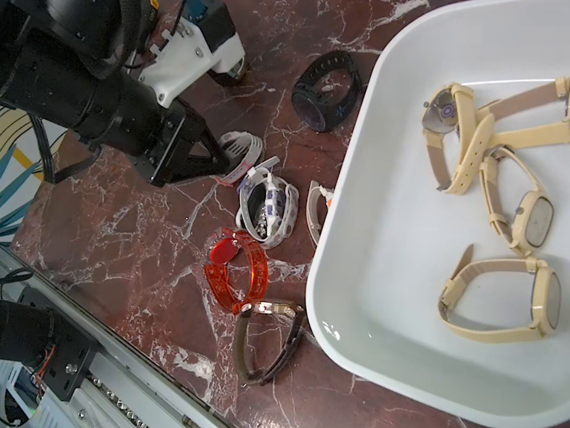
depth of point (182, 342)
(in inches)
about 14.9 inches

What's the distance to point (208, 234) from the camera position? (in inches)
about 16.4 inches

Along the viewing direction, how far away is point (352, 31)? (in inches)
about 16.6 inches

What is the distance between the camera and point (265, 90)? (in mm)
about 457 millimetres

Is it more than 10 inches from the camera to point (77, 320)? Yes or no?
yes

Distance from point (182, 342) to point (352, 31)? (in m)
about 0.346 metres

